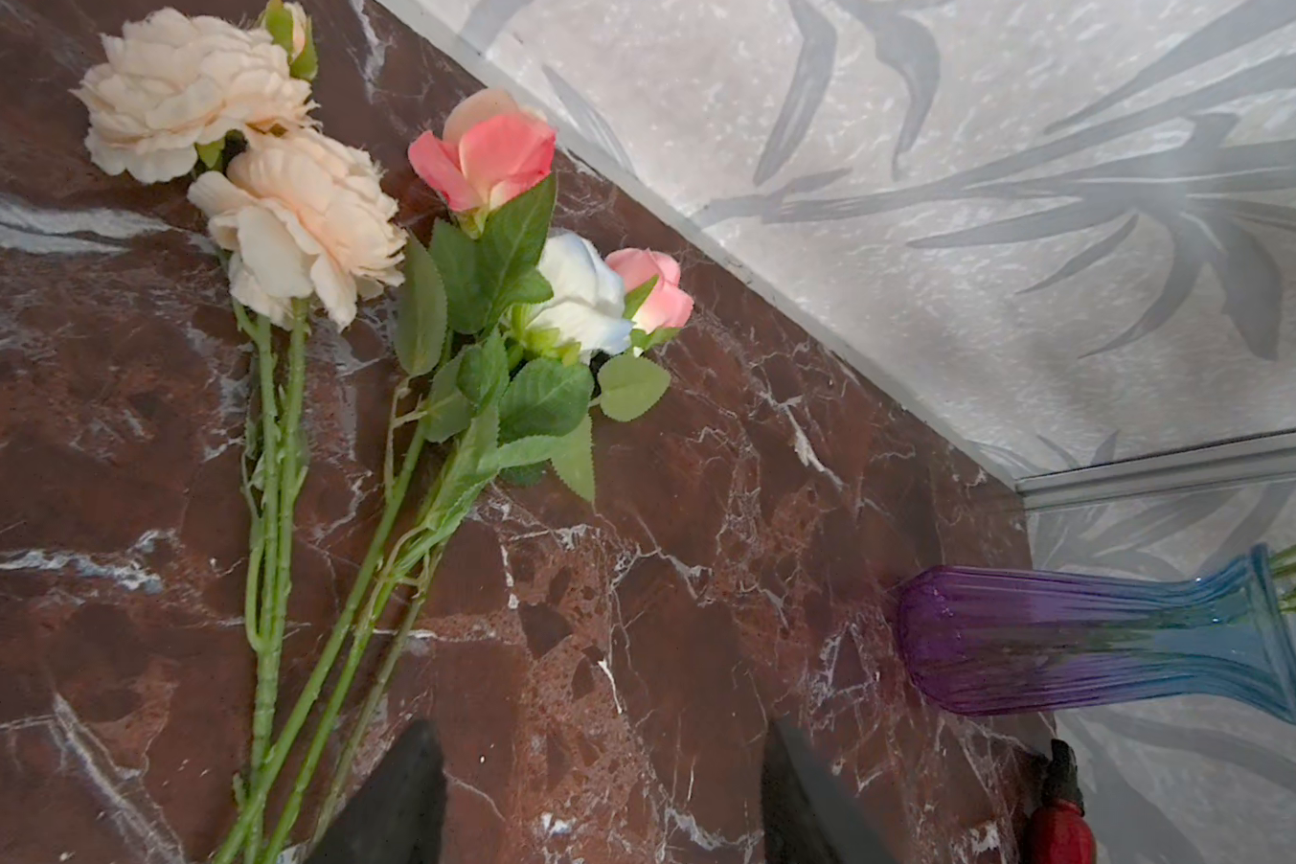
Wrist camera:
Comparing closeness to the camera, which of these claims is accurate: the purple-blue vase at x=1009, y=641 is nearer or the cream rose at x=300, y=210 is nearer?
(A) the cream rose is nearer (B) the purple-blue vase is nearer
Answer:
(A) the cream rose is nearer
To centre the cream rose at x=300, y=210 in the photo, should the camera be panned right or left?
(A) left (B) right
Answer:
(A) left
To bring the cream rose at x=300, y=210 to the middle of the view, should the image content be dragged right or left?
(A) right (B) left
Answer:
(A) right
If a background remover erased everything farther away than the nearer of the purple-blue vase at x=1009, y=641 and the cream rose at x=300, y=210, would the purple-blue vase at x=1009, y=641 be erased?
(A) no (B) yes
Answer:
(B) yes
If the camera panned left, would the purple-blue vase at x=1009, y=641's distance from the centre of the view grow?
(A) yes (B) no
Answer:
(A) yes
